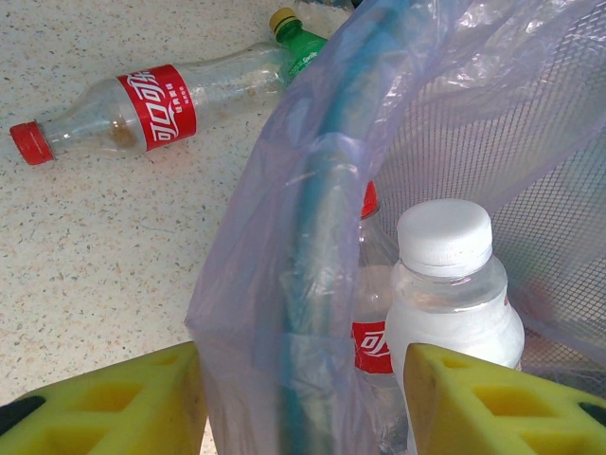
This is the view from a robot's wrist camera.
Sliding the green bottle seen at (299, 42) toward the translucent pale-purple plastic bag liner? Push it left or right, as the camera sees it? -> right
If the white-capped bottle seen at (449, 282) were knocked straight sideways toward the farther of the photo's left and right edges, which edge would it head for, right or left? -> left
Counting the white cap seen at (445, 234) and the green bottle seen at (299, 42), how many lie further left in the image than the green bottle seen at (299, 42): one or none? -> none
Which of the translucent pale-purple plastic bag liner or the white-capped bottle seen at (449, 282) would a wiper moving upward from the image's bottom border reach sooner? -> the white-capped bottle
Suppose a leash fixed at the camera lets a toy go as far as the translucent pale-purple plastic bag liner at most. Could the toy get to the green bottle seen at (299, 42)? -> no
